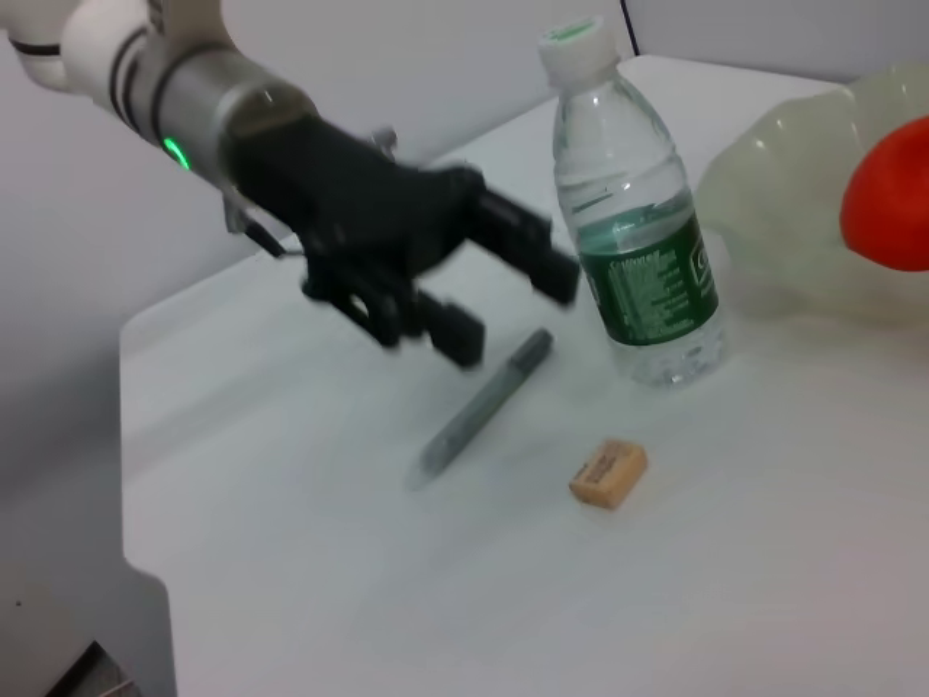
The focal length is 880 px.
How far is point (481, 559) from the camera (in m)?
0.399
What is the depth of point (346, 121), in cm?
86.5
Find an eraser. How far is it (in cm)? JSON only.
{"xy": [608, 474], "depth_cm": 39.7}
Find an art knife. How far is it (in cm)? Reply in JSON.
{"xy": [482, 408], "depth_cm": 48.2}
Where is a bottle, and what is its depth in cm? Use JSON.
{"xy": [632, 247], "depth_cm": 40.7}
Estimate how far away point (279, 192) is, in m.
0.373
